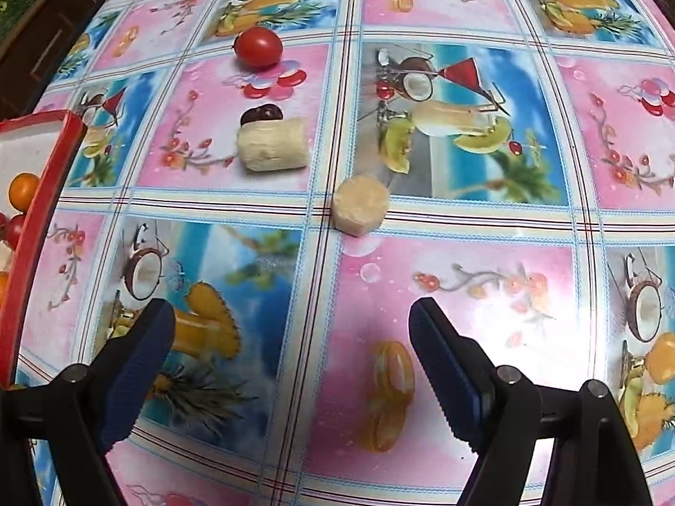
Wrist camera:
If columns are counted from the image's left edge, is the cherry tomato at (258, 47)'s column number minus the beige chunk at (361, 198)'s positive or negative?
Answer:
negative
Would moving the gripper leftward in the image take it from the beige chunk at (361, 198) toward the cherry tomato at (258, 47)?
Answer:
yes
